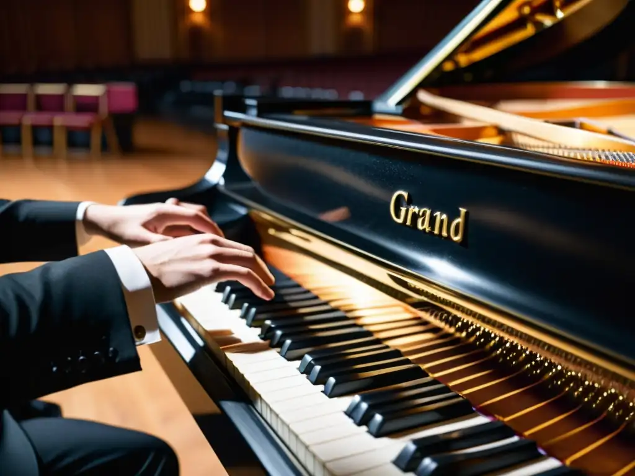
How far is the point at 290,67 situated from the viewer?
12023 millimetres

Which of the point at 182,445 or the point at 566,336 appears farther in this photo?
the point at 182,445

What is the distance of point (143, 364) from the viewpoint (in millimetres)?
3117

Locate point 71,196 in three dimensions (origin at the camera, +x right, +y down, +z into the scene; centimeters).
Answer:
(-238, -40, 619)

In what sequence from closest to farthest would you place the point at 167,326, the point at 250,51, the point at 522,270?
the point at 522,270
the point at 167,326
the point at 250,51

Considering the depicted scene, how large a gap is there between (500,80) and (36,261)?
1.91m

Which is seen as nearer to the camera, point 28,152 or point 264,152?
point 264,152

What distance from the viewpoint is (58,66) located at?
16625mm

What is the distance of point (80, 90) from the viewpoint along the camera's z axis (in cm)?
948

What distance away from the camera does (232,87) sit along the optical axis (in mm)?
11875

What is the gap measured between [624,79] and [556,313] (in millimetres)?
2029

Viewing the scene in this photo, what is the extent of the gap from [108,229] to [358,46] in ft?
49.6

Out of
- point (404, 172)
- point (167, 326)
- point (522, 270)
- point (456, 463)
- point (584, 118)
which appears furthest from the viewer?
point (584, 118)

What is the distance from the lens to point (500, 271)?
3.35 ft

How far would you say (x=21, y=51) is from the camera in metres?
16.5

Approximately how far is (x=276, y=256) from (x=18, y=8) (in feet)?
57.6

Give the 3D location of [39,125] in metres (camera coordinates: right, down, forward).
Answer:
(-4.09, -1.66, 9.40)

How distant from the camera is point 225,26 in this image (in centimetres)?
1739

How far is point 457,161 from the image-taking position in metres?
1.11

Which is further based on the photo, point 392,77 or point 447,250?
point 392,77

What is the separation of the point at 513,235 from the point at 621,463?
0.35 metres

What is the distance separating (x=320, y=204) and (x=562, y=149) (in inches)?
23.7

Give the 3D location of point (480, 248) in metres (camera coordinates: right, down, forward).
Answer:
(0.27, 0.02, 1.06)
